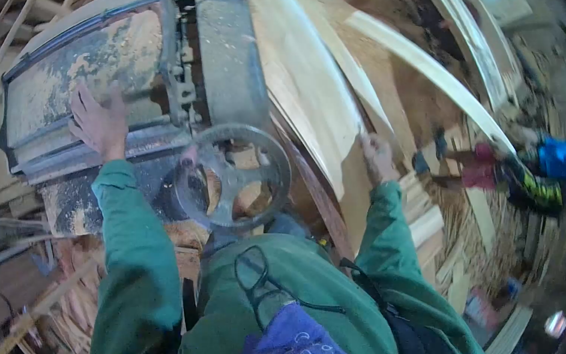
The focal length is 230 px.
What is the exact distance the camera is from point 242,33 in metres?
0.39

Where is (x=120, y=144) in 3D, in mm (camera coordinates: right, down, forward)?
(-276, -58, 320)

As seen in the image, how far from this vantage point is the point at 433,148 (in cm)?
154.6

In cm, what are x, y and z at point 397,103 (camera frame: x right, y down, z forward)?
(80.8, -50.8, 140.3)

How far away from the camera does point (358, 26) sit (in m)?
0.95

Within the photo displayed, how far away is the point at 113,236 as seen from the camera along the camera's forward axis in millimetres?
280

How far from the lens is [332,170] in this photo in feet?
1.86

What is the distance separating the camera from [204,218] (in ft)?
1.41

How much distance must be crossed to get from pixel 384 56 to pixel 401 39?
16.22 inches

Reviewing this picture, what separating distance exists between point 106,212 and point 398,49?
4.116 ft

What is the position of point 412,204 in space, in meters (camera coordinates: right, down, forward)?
(0.755, 0.151, 1.176)

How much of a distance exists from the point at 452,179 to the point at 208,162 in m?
1.98

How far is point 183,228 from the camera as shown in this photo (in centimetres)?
115.9

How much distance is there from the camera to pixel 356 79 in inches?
50.25

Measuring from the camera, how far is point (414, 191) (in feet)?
3.88
